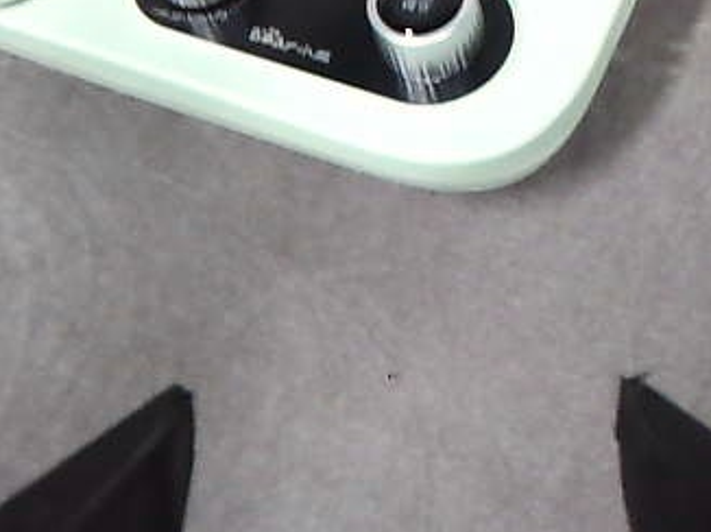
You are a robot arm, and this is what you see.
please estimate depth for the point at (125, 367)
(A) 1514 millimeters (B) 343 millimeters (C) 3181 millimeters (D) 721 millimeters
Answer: B
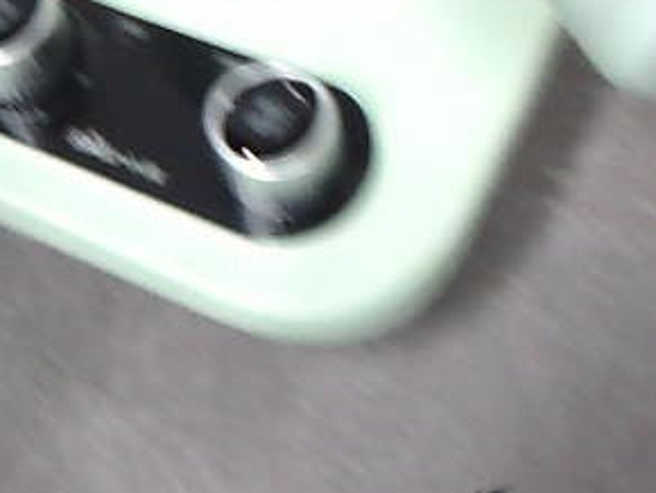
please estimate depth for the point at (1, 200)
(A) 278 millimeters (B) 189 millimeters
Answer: A
